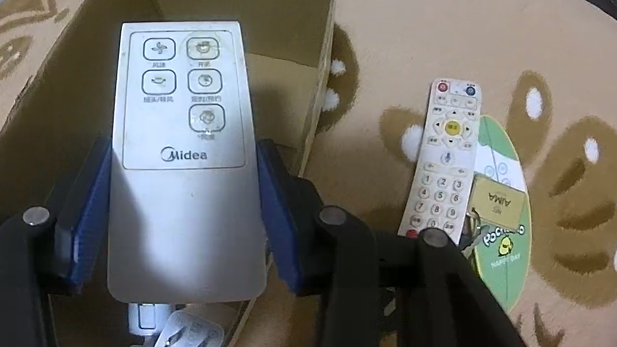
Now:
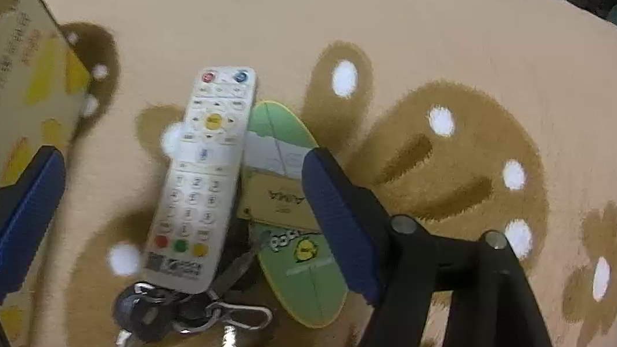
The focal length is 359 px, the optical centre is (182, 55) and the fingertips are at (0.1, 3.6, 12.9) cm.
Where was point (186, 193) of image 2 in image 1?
[434, 191]
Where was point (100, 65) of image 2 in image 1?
[337, 61]
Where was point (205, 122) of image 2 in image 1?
[445, 127]
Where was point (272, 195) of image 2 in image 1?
[490, 197]
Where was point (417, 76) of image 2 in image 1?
[579, 110]
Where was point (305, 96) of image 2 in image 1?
[508, 115]
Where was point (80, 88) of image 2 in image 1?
[324, 81]
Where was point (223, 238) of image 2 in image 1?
[461, 231]
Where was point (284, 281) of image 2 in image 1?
[489, 271]
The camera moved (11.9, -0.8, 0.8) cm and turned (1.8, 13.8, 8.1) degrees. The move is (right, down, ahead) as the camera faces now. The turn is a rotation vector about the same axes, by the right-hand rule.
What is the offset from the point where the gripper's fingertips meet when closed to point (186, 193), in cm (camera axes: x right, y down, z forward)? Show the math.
Same point in image 1: (434, 191)
Lens distortion: too large to triangulate
Depth ≈ 19.2 cm
Right of the camera ≈ 0.3 cm
Down from the camera ≈ 7.7 cm
From the fingertips = (right, down, depth) - fingertips = (0.3, 7.7, 19.2) - (0.1, 3.6, 12.9) = (0.2, 4.1, 6.3) cm
Between the fingers? no
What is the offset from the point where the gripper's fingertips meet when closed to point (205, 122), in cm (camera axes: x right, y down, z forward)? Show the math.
Same point in image 1: (445, 127)
Lens distortion: too large to triangulate
Depth ≈ 21.9 cm
Right of the camera = (x - centre x) · depth / focal length = (205 - 182) · 21.9 / 359 = 1.4 cm
Down from the camera = (y - centre y) · depth / focal length = (122 - 55) · 21.9 / 359 = 4.1 cm
From the fingertips = (right, down, depth) - fingertips = (1.4, 4.1, 21.9) - (0.1, 3.6, 12.9) = (1.3, 0.5, 9.0) cm
Between the fingers? no
